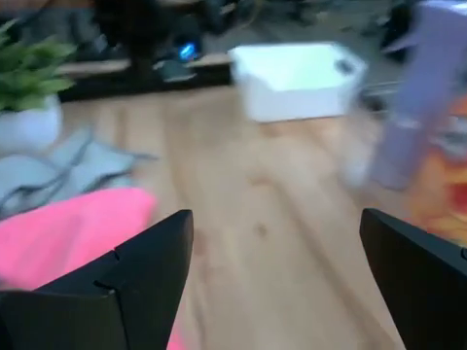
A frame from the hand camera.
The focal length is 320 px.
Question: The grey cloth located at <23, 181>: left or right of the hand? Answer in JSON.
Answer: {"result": "left"}

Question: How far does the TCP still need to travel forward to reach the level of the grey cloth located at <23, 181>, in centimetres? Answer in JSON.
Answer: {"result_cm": 22.5}

